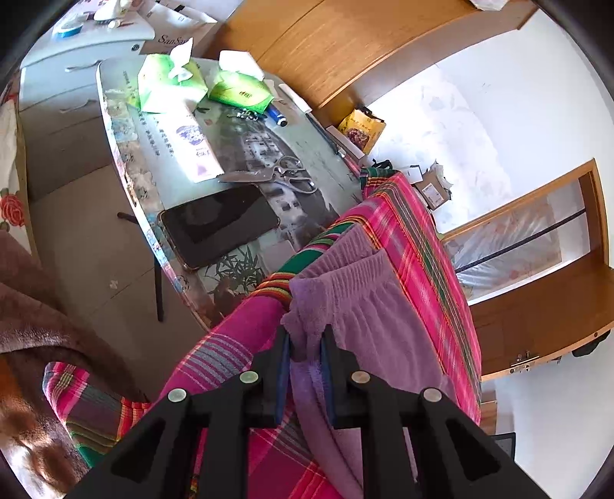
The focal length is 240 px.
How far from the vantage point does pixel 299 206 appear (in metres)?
0.403

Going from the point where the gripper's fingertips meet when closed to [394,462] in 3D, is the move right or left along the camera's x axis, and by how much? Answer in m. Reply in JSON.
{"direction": "right", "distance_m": 0.023}

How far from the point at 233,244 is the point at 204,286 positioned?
65 mm

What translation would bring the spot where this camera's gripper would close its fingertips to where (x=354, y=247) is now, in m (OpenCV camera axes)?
(0.042, -0.054, 0.062)

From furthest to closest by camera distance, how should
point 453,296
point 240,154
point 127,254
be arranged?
1. point 127,254
2. point 453,296
3. point 240,154

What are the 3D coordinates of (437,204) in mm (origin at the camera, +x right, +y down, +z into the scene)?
(765, -381, 1180)

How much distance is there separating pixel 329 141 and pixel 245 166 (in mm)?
372

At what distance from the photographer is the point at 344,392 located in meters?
0.072

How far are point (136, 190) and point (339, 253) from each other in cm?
23.5

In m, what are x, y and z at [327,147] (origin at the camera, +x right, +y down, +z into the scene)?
(0.062, -0.340, 0.592)

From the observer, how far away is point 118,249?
0.635 m

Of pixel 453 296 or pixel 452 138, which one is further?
pixel 452 138

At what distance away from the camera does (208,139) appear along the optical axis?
0.314 metres

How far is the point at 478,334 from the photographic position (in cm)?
132.3

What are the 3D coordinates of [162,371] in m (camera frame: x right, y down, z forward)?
(-0.458, 0.326, 0.613)

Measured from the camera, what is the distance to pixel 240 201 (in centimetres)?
30.5

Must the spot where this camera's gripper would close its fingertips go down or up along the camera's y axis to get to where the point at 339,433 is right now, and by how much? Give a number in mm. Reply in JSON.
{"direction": "down", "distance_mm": 64}

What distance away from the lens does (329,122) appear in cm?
109.3

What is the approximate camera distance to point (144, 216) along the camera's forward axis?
0.212 m

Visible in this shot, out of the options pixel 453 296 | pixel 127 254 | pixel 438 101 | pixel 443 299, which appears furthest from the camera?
pixel 438 101

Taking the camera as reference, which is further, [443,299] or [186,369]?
[443,299]

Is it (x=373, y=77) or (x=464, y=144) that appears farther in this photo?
(x=464, y=144)

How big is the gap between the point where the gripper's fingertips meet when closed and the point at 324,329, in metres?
0.015

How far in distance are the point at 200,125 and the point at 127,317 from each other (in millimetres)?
625

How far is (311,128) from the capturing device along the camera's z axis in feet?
1.899

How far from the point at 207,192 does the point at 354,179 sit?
0.465 metres

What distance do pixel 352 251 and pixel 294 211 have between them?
0.741 feet
